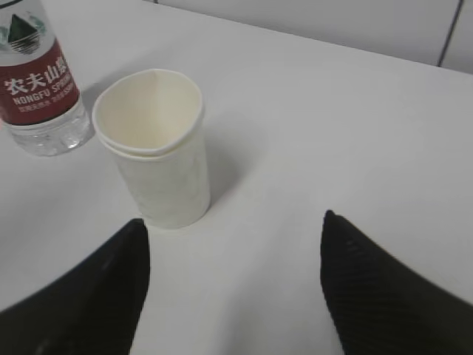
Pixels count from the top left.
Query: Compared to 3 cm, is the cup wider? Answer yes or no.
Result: Yes
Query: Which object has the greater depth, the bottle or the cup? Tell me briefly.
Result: Looking at the bottle and the cup, the one further back is the bottle.
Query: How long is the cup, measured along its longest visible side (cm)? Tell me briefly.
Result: At its longest, the cup measures roughly 10.7 cm.
